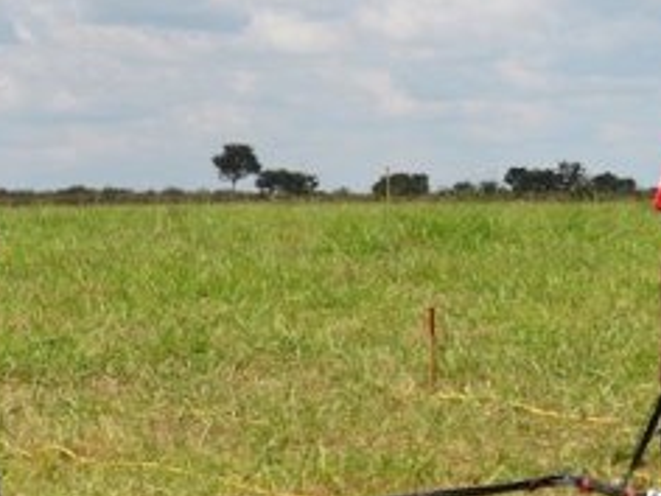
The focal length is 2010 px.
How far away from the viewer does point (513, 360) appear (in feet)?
42.6

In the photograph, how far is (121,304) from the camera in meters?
17.8

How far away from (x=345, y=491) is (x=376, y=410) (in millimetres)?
2245

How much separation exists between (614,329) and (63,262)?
921 cm

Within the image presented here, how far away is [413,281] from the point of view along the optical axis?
62.6 feet

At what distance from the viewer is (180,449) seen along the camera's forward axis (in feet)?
33.6

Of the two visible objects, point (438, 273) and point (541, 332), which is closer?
point (541, 332)

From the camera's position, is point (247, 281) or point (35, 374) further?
point (247, 281)

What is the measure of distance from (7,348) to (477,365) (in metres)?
3.79

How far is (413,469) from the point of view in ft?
30.1

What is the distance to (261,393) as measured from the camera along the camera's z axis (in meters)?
12.1

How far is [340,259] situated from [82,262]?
114 inches

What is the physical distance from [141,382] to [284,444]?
289 centimetres

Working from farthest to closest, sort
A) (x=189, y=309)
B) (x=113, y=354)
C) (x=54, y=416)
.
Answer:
1. (x=189, y=309)
2. (x=113, y=354)
3. (x=54, y=416)

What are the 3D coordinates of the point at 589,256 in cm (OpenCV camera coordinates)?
(267, 9, 2064)

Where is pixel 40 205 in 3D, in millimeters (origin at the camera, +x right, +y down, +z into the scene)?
(-5962, -864, 41455)

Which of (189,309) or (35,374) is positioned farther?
(189,309)

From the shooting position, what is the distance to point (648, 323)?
14879mm

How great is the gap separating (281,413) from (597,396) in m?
1.81

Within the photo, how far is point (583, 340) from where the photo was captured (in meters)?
13.8

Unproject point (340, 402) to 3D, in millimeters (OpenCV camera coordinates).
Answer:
(57, 884, 11510)

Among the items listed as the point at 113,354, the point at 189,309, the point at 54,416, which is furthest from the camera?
the point at 189,309

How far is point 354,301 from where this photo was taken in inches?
681
